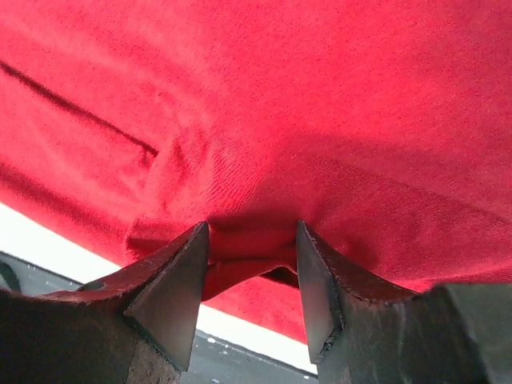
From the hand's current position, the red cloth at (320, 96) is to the right.
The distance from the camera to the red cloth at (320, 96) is 11 cm.
